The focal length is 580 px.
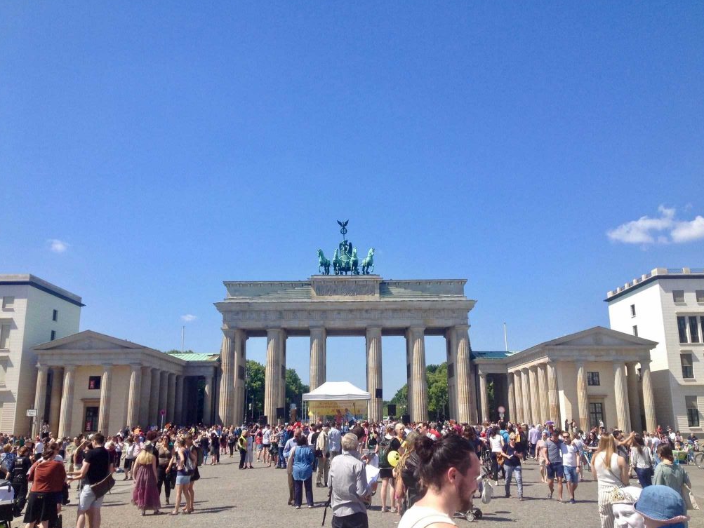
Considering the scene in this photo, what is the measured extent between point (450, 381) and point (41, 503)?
185 feet

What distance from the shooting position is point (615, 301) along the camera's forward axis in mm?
65378

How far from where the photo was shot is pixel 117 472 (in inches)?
1137

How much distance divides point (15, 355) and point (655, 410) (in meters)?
60.3

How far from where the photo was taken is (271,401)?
197 ft

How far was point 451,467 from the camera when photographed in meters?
3.59

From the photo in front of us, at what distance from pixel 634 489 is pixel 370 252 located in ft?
192

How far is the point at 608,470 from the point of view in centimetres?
1011

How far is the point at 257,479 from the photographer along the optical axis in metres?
23.7

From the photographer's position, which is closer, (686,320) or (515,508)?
(515,508)

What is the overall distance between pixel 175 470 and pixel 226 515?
145 inches

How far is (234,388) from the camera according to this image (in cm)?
6023

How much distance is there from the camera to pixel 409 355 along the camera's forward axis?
207ft

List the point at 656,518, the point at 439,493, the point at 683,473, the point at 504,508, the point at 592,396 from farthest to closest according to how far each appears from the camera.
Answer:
the point at 592,396
the point at 504,508
the point at 683,473
the point at 656,518
the point at 439,493

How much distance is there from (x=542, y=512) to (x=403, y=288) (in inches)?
1906

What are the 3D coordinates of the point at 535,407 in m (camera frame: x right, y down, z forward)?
(17.10, 13.45, 53.73)

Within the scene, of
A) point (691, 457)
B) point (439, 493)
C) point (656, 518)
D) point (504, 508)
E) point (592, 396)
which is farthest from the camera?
point (592, 396)

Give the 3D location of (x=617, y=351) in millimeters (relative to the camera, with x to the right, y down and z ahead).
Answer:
(23689, 7848, 51348)

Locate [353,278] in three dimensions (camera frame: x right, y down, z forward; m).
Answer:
(0.16, 1.55, 63.03)

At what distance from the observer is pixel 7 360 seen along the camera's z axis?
5444 centimetres

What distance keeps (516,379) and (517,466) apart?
152 feet

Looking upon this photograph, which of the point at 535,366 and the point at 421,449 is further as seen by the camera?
the point at 535,366
